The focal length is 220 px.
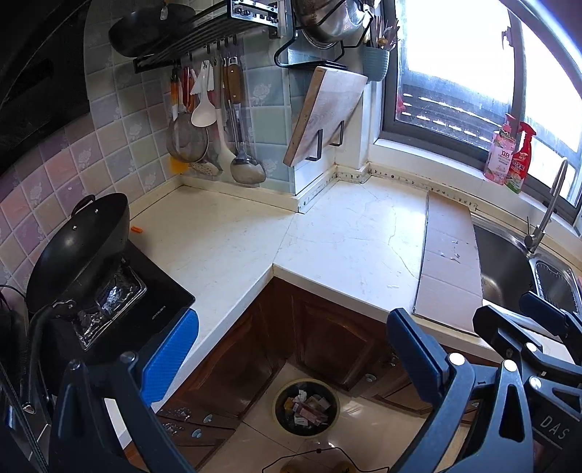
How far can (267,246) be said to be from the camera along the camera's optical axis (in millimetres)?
499

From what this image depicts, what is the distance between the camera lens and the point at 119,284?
402mm

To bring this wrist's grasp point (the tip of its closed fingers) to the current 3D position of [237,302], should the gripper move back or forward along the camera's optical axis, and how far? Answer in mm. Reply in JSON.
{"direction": "forward", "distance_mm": 262}

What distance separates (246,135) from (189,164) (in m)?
0.217

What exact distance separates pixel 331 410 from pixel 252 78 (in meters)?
1.073

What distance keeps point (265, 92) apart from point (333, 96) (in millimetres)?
155

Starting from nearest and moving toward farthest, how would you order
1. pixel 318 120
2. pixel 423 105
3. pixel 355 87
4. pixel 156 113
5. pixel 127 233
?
pixel 127 233
pixel 318 120
pixel 355 87
pixel 156 113
pixel 423 105

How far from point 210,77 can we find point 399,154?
2.119ft

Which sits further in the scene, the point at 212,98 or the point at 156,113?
the point at 156,113

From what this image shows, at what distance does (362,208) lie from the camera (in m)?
0.592

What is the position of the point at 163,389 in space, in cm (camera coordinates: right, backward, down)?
(-5.4, -7.0, 6.1)

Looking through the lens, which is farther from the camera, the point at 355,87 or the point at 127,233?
the point at 355,87

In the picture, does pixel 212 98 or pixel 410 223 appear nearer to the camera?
pixel 212 98

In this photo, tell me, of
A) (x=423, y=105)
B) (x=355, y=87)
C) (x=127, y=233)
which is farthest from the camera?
(x=423, y=105)

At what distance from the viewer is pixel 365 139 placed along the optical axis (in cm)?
66.1

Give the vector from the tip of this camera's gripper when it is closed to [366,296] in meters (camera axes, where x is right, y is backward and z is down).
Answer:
(0.139, -0.252, 0.055)

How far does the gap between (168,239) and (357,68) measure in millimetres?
717

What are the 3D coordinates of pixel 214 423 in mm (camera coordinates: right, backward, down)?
(-231, -504, 547)

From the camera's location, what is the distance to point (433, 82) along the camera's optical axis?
1.789 feet

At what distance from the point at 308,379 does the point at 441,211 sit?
28.53 inches

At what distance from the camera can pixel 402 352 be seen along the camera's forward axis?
3.46 inches

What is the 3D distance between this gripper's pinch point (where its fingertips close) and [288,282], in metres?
0.362

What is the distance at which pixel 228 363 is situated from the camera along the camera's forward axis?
480mm

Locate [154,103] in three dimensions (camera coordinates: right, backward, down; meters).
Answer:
(-0.461, -0.544, -0.487)

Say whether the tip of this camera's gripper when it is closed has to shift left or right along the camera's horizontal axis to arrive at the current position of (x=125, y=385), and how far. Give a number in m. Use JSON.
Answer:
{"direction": "left", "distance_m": 0.057}

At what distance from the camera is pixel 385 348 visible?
43.4 cm

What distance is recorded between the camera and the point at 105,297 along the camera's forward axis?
0.358m
